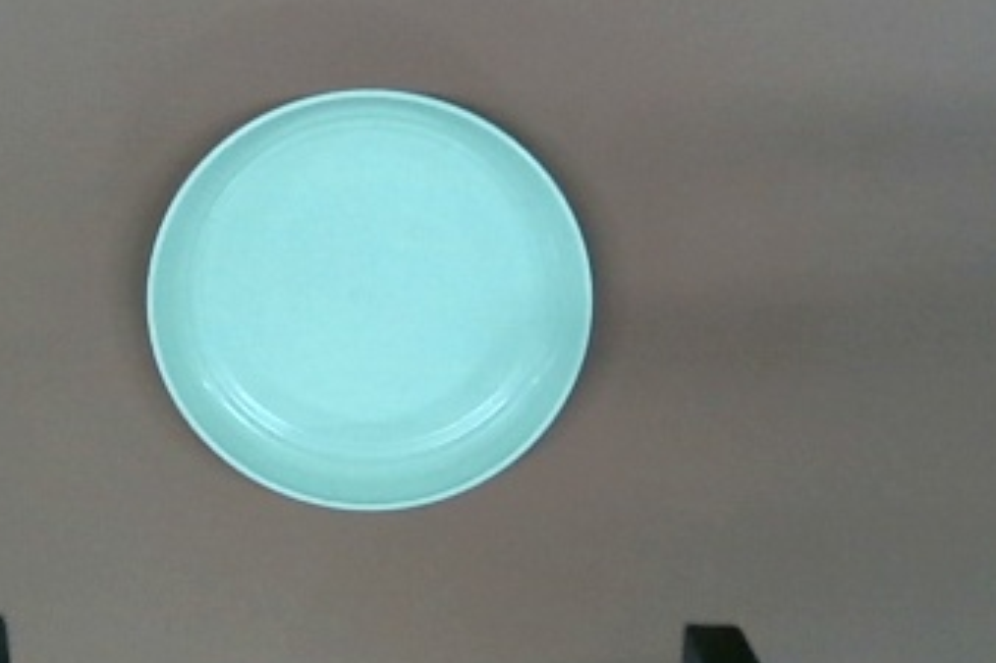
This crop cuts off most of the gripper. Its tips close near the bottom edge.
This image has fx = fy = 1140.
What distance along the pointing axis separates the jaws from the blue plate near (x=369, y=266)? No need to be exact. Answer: 0.37 metres
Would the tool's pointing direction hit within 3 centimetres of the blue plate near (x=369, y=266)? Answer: yes
